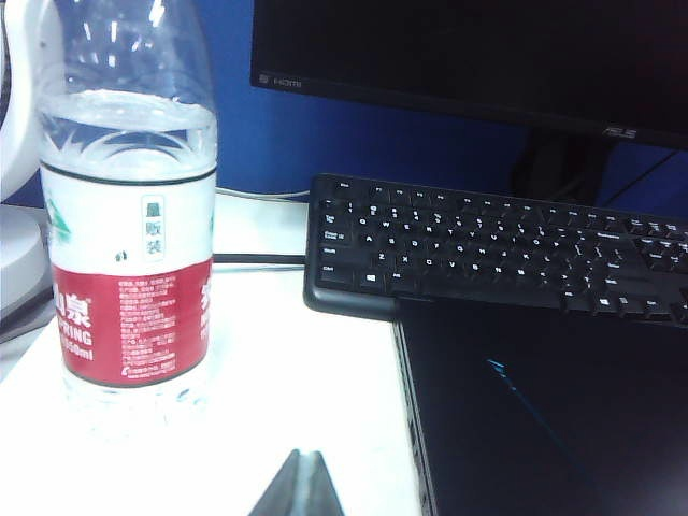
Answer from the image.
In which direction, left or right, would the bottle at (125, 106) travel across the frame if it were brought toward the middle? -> right
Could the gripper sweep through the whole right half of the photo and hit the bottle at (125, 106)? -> no
